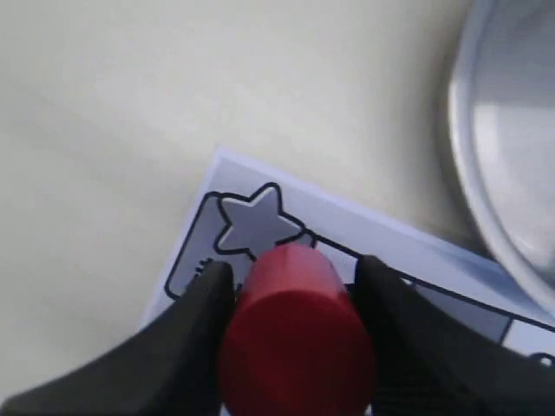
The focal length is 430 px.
how much further back is pixel (248, 30) compared to pixel (266, 397)
Answer:
My estimate is 0.094 m.
Has pixel (317, 311) got more than 0.2 m of space between it and the camera? (Y/N)
Answer:
N.
the depth at pixel (431, 262)?
Answer:
About 0.188 m.
